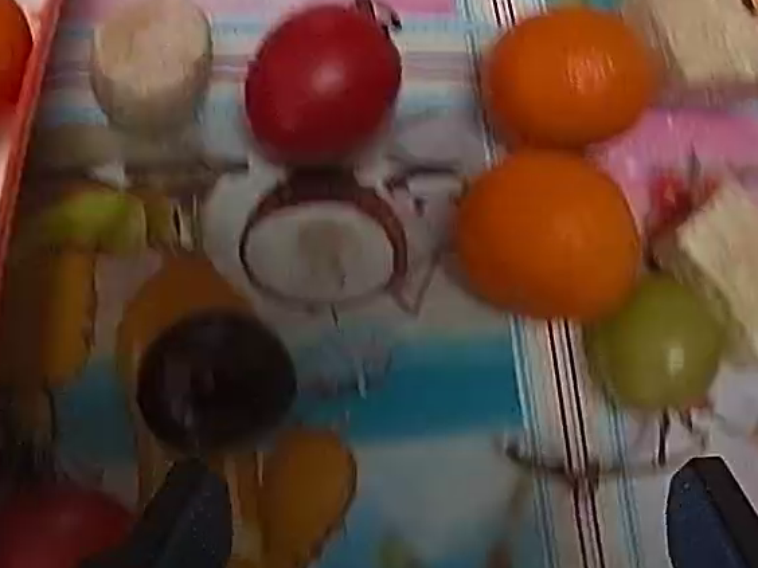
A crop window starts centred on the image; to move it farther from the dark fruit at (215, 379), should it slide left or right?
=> Right.
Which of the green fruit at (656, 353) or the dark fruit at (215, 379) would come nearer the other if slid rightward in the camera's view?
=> The dark fruit.
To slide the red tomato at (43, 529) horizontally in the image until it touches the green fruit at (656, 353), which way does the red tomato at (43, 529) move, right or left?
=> Right.
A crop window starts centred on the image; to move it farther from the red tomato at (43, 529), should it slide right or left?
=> Right.
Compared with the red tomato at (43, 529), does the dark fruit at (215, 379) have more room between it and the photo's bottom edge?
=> Yes.
